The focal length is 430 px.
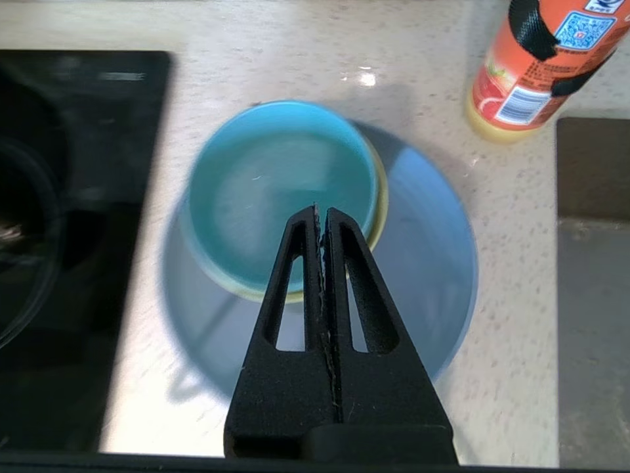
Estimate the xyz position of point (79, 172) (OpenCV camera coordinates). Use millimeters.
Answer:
(-181, -50, 316)

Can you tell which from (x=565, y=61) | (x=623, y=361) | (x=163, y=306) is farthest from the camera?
(x=623, y=361)

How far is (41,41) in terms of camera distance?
1.144 ft

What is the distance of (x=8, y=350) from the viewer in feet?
0.934

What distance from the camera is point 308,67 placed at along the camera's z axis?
13.29 inches

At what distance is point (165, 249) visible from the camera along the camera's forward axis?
295mm

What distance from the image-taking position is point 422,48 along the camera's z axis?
0.337m

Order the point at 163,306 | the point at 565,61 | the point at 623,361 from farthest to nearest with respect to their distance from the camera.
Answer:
the point at 623,361, the point at 163,306, the point at 565,61

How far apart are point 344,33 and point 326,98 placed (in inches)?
2.23

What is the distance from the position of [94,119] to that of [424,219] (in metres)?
0.263

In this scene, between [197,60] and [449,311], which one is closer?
[449,311]

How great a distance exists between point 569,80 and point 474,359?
0.554ft

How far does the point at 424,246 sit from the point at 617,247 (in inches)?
13.99

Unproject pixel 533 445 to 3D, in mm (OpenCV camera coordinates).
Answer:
(132, 127, 270)

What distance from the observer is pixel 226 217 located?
9.67 inches

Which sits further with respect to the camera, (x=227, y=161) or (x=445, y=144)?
(x=445, y=144)

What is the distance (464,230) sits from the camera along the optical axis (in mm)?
285

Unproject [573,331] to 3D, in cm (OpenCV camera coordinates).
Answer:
(28.8, 10.6, 50.5)

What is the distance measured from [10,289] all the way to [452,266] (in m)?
0.312

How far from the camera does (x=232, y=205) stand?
0.815 ft

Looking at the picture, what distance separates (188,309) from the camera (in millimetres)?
283

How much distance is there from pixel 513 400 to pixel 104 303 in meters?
0.277
